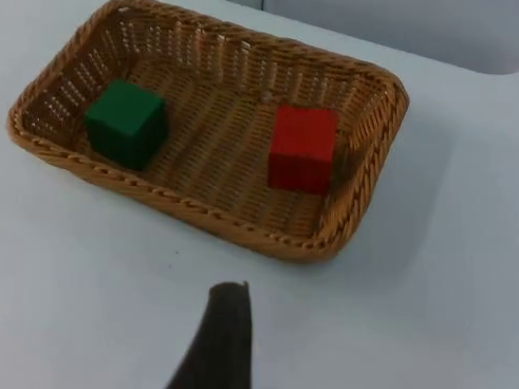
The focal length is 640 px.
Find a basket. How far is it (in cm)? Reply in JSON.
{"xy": [188, 209], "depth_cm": 46.4}
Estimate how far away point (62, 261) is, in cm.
51.6
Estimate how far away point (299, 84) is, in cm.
57.1
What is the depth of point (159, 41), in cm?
61.8
